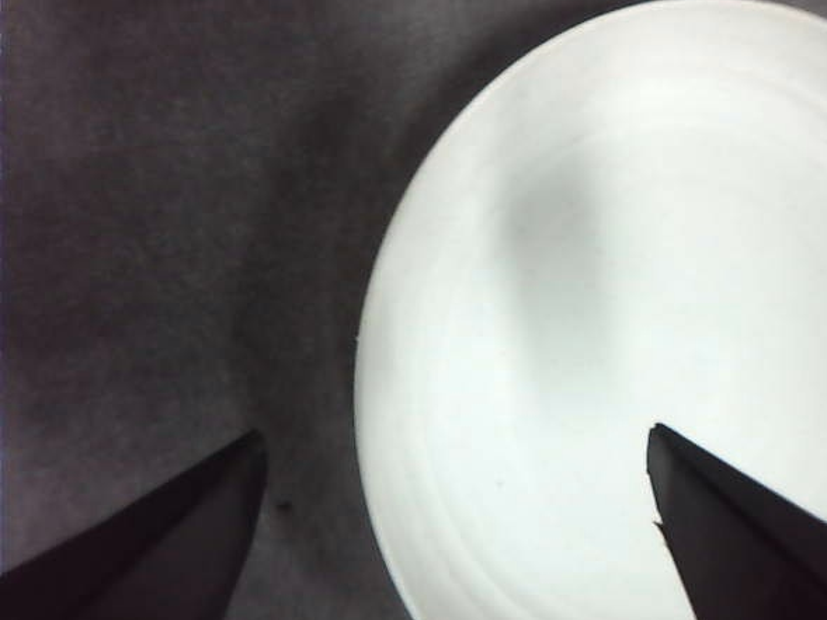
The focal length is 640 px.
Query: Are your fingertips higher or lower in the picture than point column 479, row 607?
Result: higher
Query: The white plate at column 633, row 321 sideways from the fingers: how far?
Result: right by 5 cm
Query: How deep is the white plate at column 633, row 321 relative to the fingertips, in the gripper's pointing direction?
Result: 7 cm
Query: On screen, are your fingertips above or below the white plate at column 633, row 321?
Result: below
